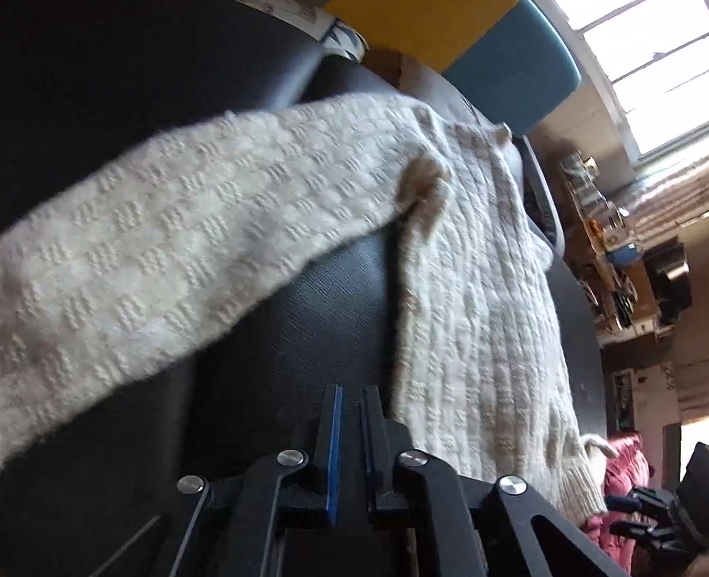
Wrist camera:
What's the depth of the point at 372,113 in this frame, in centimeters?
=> 27.7 cm
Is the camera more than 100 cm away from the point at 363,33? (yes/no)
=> no
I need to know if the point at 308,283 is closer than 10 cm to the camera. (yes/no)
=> no
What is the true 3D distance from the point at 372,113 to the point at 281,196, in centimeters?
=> 15.9 cm
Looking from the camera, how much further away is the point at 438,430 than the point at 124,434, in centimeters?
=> 7.4 cm
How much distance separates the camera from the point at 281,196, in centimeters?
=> 18.3 cm
